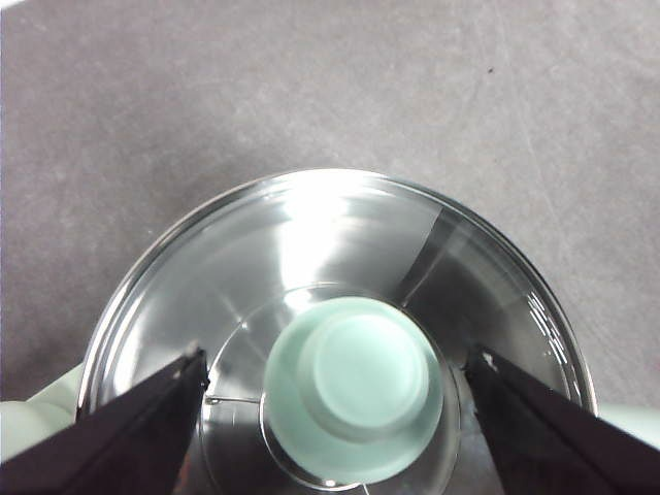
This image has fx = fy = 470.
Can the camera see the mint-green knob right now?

yes

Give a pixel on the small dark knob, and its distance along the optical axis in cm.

can't see any small dark knob

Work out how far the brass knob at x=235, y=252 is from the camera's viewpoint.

not in frame

